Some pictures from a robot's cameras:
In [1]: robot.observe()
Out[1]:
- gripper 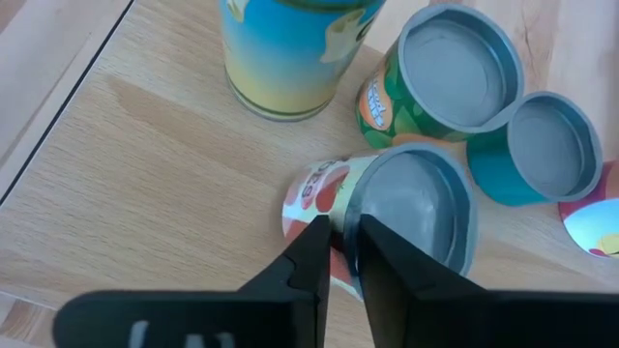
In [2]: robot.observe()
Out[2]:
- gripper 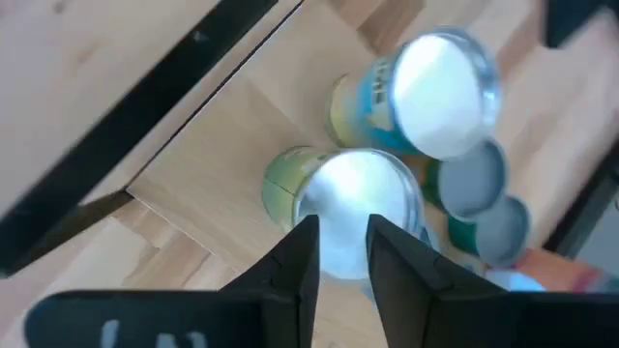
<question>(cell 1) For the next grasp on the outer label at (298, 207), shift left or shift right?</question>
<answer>left</answer>
